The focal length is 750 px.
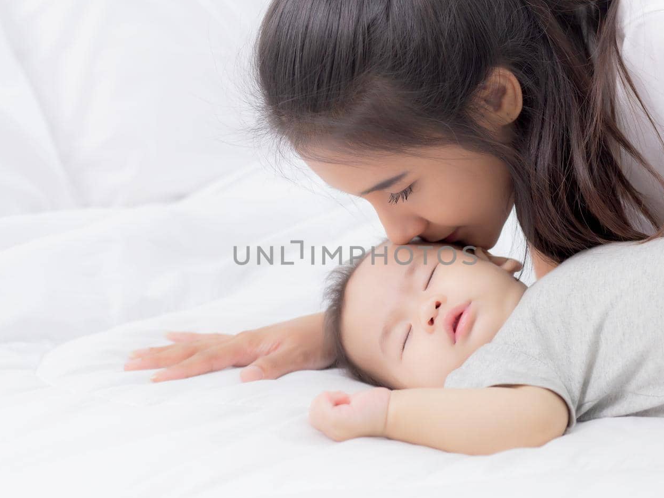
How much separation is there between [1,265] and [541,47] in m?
1.01

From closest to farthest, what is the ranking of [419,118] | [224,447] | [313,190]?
1. [224,447]
2. [419,118]
3. [313,190]

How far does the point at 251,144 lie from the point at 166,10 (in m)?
0.47

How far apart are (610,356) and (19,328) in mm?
931

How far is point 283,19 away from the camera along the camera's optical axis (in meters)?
1.03

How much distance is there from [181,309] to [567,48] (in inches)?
32.7

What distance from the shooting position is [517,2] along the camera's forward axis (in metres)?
1.02

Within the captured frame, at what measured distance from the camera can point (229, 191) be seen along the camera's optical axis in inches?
78.7

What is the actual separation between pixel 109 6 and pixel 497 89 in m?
1.39

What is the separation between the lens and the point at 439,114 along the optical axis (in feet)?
3.25

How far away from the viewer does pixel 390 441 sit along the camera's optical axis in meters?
0.81

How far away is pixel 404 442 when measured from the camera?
2.69ft

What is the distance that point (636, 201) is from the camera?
107 centimetres

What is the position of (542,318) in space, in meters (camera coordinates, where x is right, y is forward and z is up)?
(0.26, 0.91, -0.09)

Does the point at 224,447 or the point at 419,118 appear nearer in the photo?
the point at 224,447

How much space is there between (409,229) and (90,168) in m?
1.17

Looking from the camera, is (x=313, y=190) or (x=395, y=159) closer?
(x=395, y=159)

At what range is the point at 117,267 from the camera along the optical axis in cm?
147

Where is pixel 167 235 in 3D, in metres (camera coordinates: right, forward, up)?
(-0.34, 1.59, 0.03)

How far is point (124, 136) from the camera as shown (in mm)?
2005

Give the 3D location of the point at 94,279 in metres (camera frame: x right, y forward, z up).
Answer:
(-0.45, 1.44, -0.06)

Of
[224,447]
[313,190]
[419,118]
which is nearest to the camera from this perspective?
[224,447]

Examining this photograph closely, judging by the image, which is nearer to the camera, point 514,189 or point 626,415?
point 626,415
